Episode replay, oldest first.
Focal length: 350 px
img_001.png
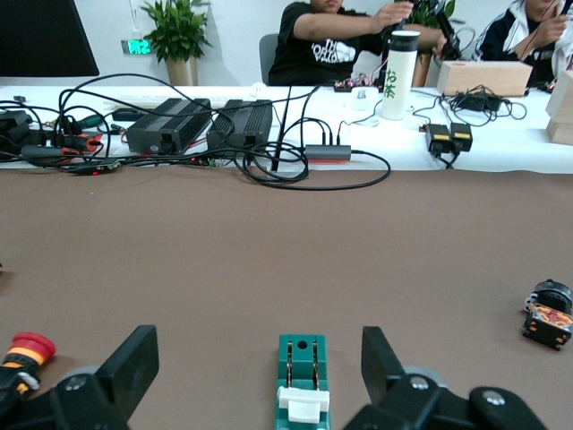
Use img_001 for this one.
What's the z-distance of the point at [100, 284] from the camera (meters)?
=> 0.427
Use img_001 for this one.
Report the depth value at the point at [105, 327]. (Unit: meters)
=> 0.374
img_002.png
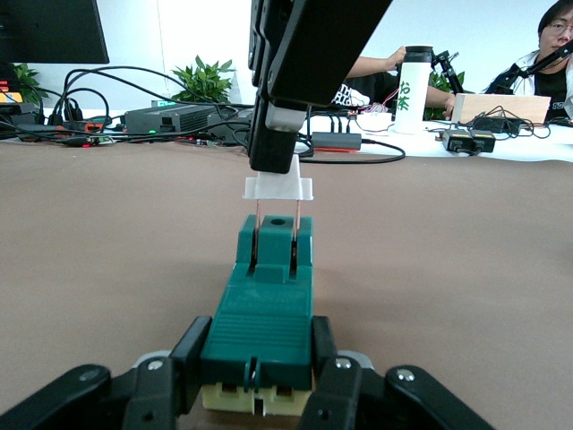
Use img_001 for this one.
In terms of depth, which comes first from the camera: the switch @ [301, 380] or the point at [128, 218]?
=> switch @ [301, 380]
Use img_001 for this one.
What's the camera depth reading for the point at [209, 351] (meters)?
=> 0.349
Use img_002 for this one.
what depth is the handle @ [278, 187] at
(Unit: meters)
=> 0.199
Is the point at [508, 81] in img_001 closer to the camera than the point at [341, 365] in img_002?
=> No.
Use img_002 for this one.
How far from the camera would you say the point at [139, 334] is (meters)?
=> 0.185
